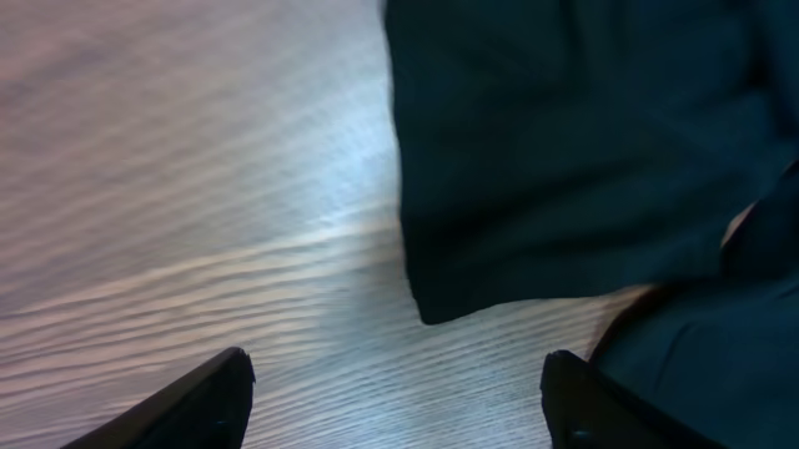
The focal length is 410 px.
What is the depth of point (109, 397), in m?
0.230
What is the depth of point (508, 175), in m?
0.202
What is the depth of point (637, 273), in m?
0.207
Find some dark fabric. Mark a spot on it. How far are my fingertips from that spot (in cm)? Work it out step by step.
Where the fingertips would meet: pixel (395, 371), depth ≈ 9.5 cm
Dark fabric: pixel (594, 114), depth ≈ 19.5 cm
Forward = object depth - fingertip depth = 19.5 - 9.5 = 10.0 cm
Right of the fingertips ≈ 9.7 cm
Down from the fingertips ≈ -8.7 cm
Straight-line distance = sqrt(forward^2 + right^2 + down^2) = sqrt(10.0^2 + 9.7^2 + (-8.7)^2) = 16.4 cm
